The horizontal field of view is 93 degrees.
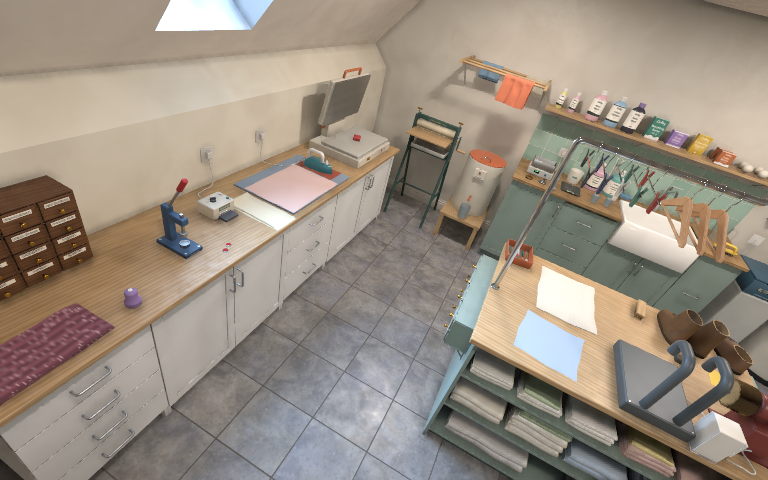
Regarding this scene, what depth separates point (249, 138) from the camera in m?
2.402

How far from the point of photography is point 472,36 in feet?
10.964

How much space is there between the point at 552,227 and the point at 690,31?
1.720 metres

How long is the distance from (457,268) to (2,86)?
121.73 inches

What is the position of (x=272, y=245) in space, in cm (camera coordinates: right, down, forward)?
(-64.0, 3.2, 210.6)

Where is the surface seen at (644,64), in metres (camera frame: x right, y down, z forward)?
(2.073, -1.396, 2.920)

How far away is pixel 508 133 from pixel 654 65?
1.199 m

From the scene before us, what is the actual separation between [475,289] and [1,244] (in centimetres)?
195.5

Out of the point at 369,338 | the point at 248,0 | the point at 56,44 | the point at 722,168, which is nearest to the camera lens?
the point at 56,44

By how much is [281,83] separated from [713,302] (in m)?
3.986

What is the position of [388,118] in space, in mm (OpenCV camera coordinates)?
(50, -1343, 4055)

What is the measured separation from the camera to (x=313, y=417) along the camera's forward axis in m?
2.068

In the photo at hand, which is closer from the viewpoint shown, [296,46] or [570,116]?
[296,46]

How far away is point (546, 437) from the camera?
176.9cm

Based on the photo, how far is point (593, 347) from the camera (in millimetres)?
1711

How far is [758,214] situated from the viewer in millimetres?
3050

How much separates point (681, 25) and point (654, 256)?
5.741 ft

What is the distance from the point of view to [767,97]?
2.709 metres

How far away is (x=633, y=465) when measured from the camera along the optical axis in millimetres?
1591

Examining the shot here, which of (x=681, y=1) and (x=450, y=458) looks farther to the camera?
(x=681, y=1)

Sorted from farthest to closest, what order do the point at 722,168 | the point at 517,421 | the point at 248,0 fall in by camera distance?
the point at 722,168, the point at 248,0, the point at 517,421

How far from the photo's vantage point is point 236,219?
203.1cm

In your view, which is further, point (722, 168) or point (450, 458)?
point (722, 168)
